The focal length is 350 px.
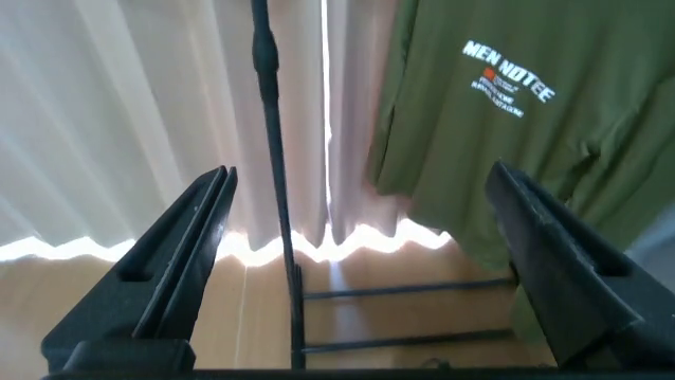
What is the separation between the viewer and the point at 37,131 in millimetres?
730

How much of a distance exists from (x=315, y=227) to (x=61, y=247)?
0.798 m

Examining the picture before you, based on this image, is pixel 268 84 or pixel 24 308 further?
pixel 24 308

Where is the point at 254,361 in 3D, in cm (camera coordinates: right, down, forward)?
(-21.2, 43.6, 87.2)

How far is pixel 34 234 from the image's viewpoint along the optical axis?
0.991 meters

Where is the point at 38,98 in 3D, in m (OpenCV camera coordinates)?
(-0.600, -0.183, 0.681)

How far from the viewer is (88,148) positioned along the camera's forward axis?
77.7 cm

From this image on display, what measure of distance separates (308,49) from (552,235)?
22.13 inches

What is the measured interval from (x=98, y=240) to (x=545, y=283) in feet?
3.973

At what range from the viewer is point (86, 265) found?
3.551ft

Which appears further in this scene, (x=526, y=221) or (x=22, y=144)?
(x=22, y=144)

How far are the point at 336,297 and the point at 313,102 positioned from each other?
0.581 meters

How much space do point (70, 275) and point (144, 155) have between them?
574mm

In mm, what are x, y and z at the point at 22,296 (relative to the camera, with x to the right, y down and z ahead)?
(-934, 318, 1006)

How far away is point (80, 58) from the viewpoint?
0.635 metres

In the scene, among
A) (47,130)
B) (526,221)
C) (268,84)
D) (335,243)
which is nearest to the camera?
(526,221)

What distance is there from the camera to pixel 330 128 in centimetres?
73.0

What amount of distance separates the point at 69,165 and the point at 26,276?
1.719 feet

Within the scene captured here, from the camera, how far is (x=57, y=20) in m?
0.586

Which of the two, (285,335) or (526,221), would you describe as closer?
(526,221)

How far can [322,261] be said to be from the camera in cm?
107.1

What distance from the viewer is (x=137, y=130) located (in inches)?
29.61

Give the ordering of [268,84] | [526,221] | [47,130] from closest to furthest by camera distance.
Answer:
[526,221] → [268,84] → [47,130]
